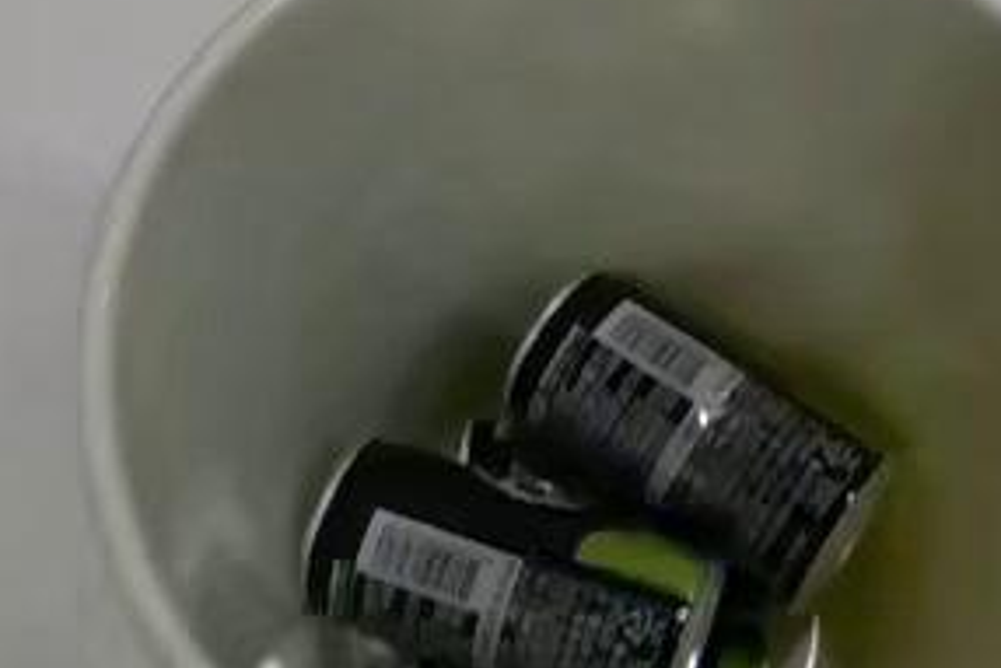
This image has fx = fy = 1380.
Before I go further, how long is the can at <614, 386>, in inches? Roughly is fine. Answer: 4
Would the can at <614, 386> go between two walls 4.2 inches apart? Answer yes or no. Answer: Yes
